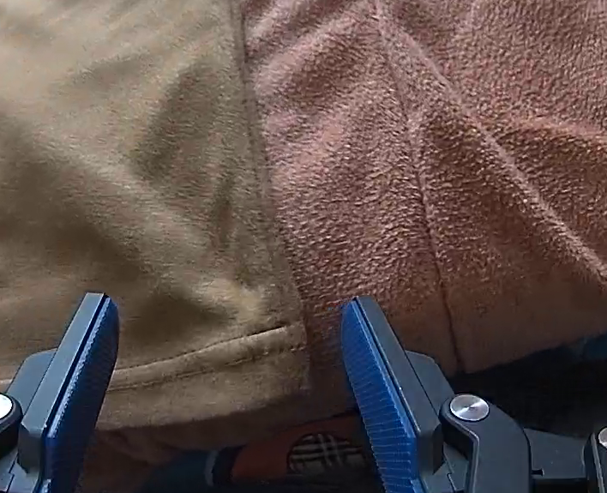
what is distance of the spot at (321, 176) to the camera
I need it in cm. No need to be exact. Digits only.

14

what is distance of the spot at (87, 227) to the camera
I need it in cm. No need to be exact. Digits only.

16

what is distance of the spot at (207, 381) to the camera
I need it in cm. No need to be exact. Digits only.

13

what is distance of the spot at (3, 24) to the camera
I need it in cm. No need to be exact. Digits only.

25

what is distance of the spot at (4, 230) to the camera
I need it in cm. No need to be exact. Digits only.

17

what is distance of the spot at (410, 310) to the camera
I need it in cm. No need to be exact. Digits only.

13

